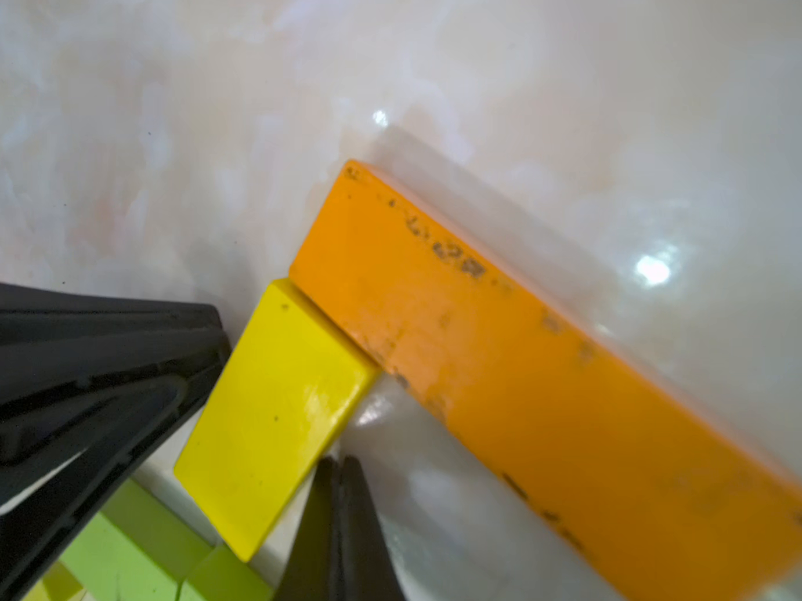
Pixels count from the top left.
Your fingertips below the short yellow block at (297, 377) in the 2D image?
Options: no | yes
yes
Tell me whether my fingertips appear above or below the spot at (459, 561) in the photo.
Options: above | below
above
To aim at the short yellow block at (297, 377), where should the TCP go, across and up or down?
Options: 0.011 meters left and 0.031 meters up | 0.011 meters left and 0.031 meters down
0.011 meters left and 0.031 meters up
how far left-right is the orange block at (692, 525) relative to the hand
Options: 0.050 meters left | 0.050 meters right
0.050 meters right
